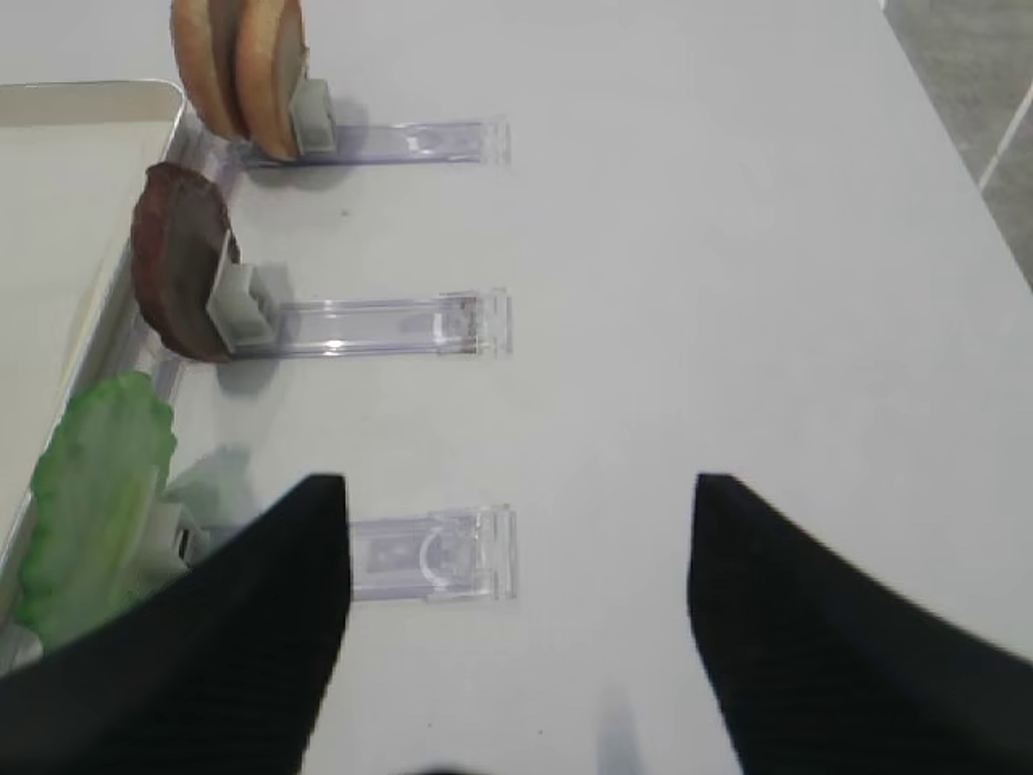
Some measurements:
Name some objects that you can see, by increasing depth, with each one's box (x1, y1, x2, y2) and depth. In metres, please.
clear plastic rail: [207, 505, 516, 602], 0.334 m
toy bread slice: [131, 163, 231, 362], 0.343 m
toy bread slice: [171, 0, 249, 139], 0.406 m
clear plastic rail: [232, 289, 512, 360], 0.409 m
toy bread slice: [236, 0, 307, 160], 0.415 m
clear plastic rail: [232, 118, 510, 168], 0.497 m
white tray: [0, 81, 186, 622], 0.500 m

